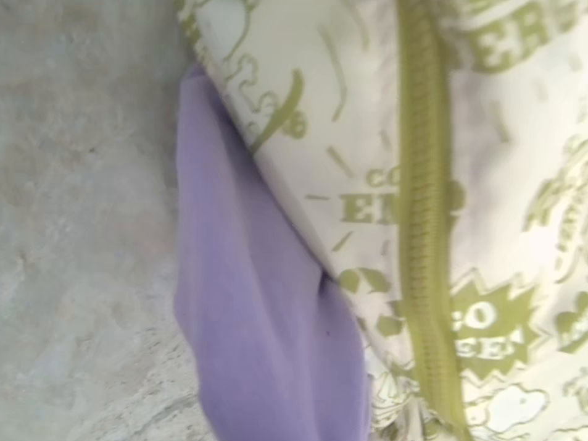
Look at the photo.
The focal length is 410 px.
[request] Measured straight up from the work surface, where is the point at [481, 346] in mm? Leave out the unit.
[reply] 108
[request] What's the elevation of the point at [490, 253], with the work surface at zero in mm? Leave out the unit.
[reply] 120
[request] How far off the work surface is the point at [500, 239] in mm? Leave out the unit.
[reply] 123
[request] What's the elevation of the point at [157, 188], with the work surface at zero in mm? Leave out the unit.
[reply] 0
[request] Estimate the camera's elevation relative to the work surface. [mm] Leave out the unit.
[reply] 180
